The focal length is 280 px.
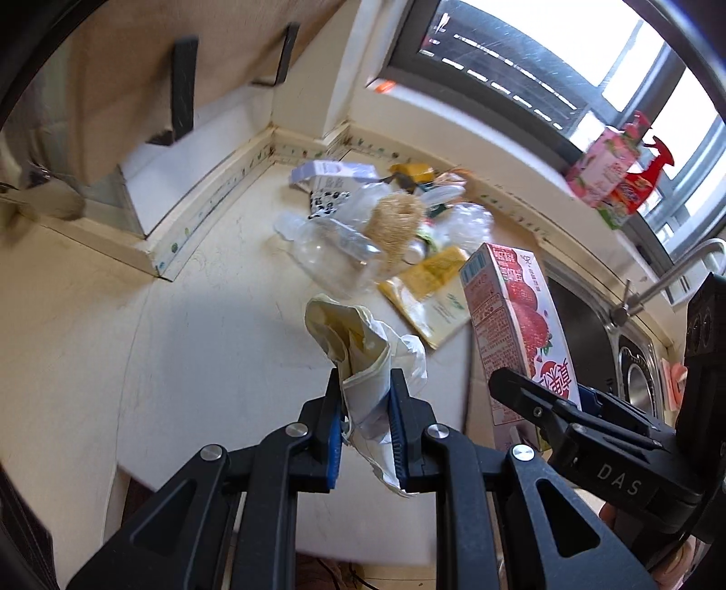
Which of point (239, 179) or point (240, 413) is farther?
point (239, 179)

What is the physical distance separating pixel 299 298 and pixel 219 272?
8.6 centimetres

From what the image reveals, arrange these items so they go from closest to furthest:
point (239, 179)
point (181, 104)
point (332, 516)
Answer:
1. point (181, 104)
2. point (332, 516)
3. point (239, 179)

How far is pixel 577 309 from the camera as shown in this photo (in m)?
0.459

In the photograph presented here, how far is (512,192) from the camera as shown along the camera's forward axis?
1.414ft

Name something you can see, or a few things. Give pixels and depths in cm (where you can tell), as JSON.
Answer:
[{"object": "cream counter", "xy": [204, 345], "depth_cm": 21.4}, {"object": "raised ledge", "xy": [182, 213], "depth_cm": 23.0}, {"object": "yellow pouch", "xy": [431, 291], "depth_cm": 30.8}, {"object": "loofah scrubber", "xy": [395, 223], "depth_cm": 24.6}, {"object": "purple box", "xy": [331, 175], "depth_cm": 31.6}, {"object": "clear plastic bottle", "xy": [331, 245]}]

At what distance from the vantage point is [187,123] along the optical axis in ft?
0.430

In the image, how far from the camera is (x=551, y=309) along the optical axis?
155 millimetres

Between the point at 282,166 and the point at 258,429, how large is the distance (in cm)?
34.0

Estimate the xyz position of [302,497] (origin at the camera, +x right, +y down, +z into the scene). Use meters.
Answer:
(-0.045, 0.148, 0.178)

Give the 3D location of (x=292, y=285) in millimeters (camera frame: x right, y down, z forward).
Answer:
(-66, -21, 267)

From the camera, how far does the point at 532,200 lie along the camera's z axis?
1.407 ft

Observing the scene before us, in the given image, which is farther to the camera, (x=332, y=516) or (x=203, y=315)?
(x=203, y=315)

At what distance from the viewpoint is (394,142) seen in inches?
16.17

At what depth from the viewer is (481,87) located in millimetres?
391

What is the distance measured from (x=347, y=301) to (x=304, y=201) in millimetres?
149

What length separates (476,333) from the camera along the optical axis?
168 mm

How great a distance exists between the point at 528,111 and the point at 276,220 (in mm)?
550
